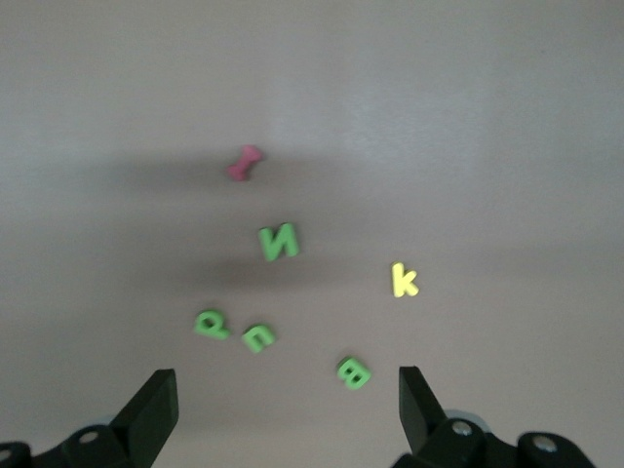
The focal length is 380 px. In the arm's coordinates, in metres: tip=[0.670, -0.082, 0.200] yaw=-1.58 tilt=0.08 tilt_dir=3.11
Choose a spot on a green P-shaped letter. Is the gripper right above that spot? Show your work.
Green P-shaped letter: at (211, 321)
Where the gripper would land: (301, 257)
Error right in the picture ≈ -0.090 m
Error up in the picture ≈ -0.065 m
Picture right, in the arm's axes = (cos(yaw), sin(yaw)) = (cos(-1.58), sin(-1.58)) = (-0.009, -1.000)
Picture up, in the arm's axes = (-sin(yaw), cos(yaw)) = (1.000, -0.009)
Move = error right × picture right + error up × picture up = -0.090 × (-0.009, -1.000) + (-0.065) × (1.000, -0.009) = (-0.064, 0.091) m
New position = tip + move = (0.670, -0.082) + (-0.064, 0.091) = (0.606, 0.009) m
Distance to move = √((-0.064)² + 0.091²) = 0.111 m
Lined up (within 0.02 m)? 0.111 ≥ 0.02, so no
